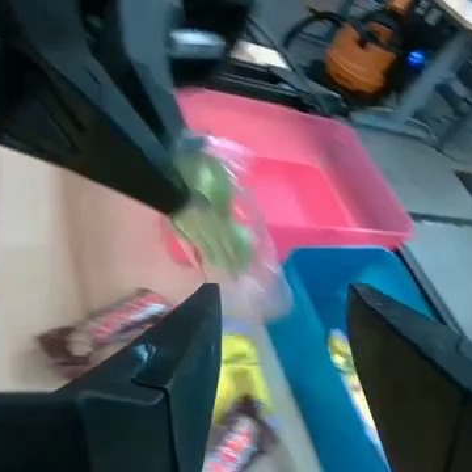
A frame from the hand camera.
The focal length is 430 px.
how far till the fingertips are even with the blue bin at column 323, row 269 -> Roughly 25.1 cm ahead of the tips.
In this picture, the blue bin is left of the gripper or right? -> My answer: right.
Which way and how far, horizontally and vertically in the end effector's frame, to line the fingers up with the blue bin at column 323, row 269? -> Move the gripper 4.9 cm to the right and 10.8 cm down.
